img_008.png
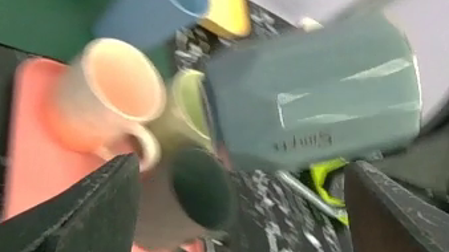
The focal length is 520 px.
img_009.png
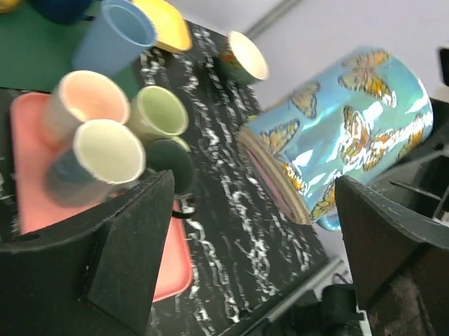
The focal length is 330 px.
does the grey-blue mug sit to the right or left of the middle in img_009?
left

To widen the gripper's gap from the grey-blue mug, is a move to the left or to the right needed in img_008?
left

